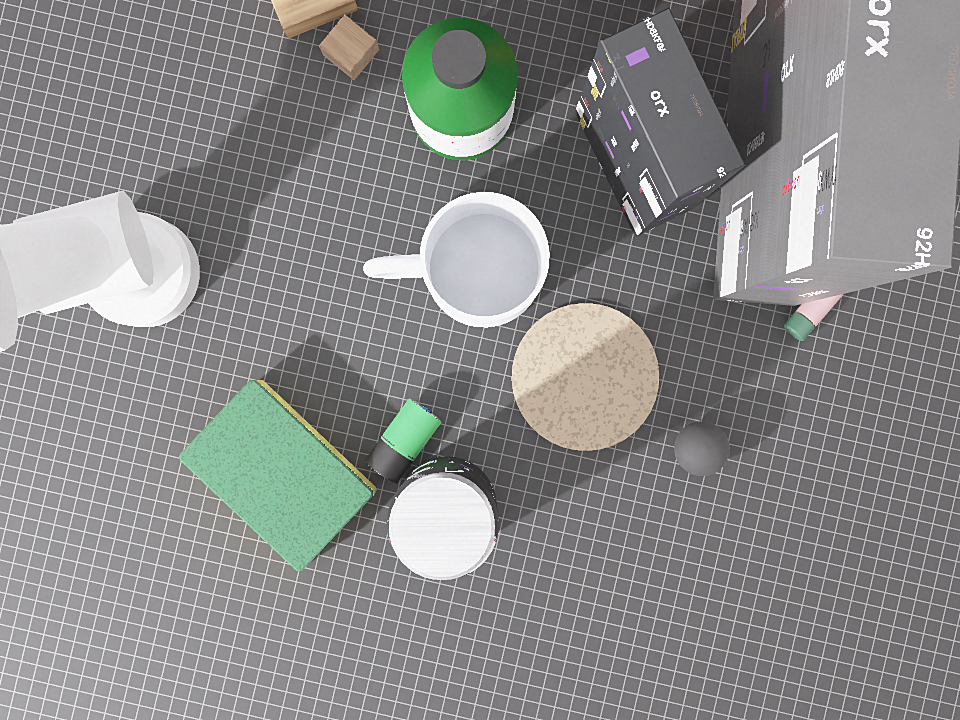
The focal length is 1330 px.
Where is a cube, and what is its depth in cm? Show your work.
Location: (349, 47)
Edges: (331, 32), (368, 62)
Apparent span = sqrt((368 - 331)^2 + (62 - 32)^2) = 48 px
True span ≈ 3.0 cm
Distance = focal length * true span / apparent span = 1330 * 3.0 / 48 = 83.1 cm
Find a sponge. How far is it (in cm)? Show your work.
Location: (277, 473)
Edges: (216, 415), (338, 531)
Apparent span = sqrt((338 - 216)^2 + (531 - 415)^2) = 168 px
True span ≈ 10.6 cm
Distance = focal length * true span / apparent span = 1330 * 10.6 / 168 = 83.9 cm
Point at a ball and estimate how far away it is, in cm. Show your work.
Location: (701, 448)
Edges: (682, 429), (720, 467)
Apparent span = sqrt((720 - 682)^2 + (467 - 429)^2) = 54 px
True span ≈ 3.4 cm
Distance = focal length * true span / apparent span = 1330 * 3.4 / 54 = 83.7 cm
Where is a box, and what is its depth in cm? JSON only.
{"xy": [655, 123], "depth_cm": 68.6}
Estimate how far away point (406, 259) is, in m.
0.797
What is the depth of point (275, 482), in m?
0.835
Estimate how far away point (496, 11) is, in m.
0.874
